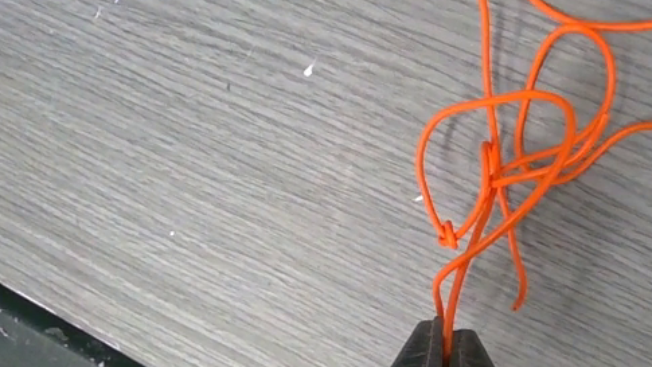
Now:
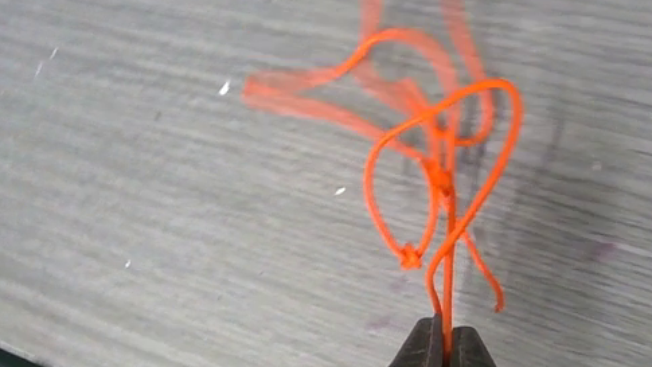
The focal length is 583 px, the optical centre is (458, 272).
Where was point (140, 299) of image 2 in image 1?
[181, 270]
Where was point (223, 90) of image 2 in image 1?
[307, 72]
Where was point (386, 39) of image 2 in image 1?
[493, 50]
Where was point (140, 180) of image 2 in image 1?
[198, 150]
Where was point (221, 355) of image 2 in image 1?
[261, 340]
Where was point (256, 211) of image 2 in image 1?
[323, 203]
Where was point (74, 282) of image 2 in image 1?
[109, 242]
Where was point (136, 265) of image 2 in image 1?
[181, 236]
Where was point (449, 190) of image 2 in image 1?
moved
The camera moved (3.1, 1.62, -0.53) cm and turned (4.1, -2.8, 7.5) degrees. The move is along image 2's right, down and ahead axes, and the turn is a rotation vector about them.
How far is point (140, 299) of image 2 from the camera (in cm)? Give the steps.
Match in image 1: (181, 270)
Lens distortion: small
Corrected for the turn = (181, 270) rotated by (-4.1, 2.8, -7.5) degrees = (219, 345)
Disparity in x = 219 - 140 = 79 px
Pixels from centre = 219 - 458 = -239 px
Depth = (focal length × move right - pixels from centre × move ahead) / disparity = (583 × 3.1 - (-239) × (-0.53)) / 79 = (1807.3 - 126.67) / 79 = 1680.63 / 79 = 21.3 cm
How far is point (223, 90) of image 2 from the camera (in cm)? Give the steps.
Match in image 1: (307, 72)
Lens distortion: small
Corrected for the turn = (307, 72) rotated by (-4.1, 2.8, -7.5) degrees = (318, 138)
Disparity in x = 318 - 223 = 95 px
Pixels from centre = 318 - 458 = -140 px
Depth = (focal length × move right - pixels from centre × move ahead) / disparity = (583 × 3.1 - (-140) × (-0.53)) / 95 = (1807.3 - 74.2) / 95 = 1733.1 / 95 = 18.2 cm
